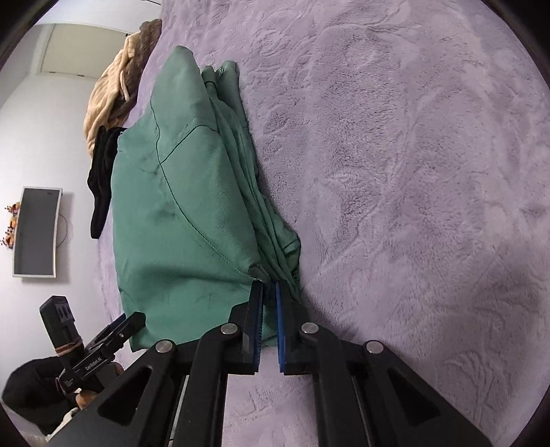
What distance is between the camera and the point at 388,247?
78 mm

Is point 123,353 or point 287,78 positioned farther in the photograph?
point 123,353

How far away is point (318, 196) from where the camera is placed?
4.03 inches

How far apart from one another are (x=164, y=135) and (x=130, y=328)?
0.202 metres

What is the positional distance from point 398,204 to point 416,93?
0.188 ft

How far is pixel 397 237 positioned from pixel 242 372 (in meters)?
0.080

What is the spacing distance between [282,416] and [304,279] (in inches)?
3.78

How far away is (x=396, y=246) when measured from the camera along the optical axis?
0.076 m

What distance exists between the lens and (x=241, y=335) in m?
0.076

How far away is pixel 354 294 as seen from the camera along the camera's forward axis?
0.087 m

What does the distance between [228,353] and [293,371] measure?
24 millimetres

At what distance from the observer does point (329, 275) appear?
0.097m

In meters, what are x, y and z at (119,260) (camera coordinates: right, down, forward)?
(-0.180, 0.031, 0.207)

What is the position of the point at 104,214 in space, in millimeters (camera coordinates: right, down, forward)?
(-562, -70, 558)

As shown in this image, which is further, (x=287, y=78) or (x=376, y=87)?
(x=287, y=78)

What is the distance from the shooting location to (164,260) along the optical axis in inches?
6.05

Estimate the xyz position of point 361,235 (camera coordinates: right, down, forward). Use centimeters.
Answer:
(4.0, 0.0, 8.7)

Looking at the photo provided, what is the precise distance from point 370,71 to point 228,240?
0.125 metres

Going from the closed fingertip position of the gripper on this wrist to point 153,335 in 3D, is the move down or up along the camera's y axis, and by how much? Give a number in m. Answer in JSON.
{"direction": "down", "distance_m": 0.066}

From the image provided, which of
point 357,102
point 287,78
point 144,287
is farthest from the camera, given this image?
point 144,287

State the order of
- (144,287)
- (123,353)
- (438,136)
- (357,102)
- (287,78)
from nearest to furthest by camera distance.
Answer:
(438,136) → (357,102) → (287,78) → (144,287) → (123,353)

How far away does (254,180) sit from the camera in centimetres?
13.1

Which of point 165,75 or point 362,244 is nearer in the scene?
point 362,244

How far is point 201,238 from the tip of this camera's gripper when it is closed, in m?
0.057

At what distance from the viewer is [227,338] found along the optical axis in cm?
7.2

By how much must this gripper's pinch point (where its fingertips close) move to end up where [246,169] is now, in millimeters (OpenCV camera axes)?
(-16, -80, 5)

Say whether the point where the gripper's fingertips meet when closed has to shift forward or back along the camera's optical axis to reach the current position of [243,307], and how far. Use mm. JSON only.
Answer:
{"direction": "back", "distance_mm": 32}
